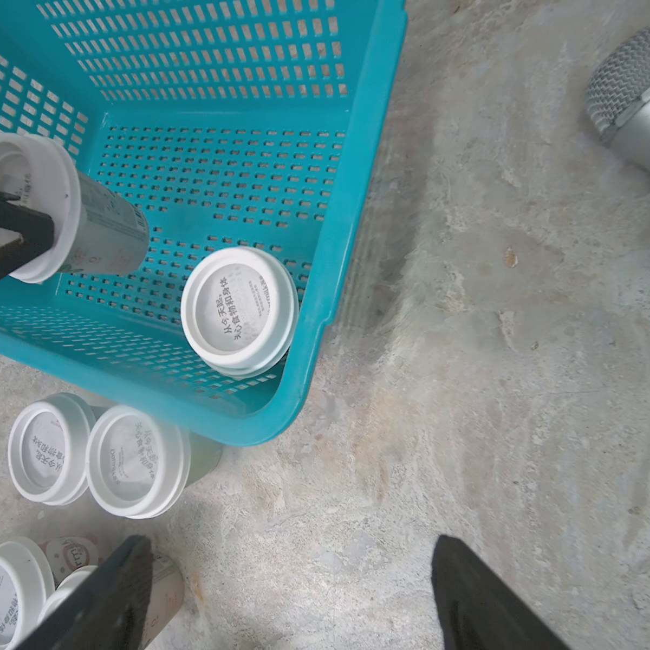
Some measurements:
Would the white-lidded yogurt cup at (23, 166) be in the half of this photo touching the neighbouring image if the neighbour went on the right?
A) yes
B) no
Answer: B
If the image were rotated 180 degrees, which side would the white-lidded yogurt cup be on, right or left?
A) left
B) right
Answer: B
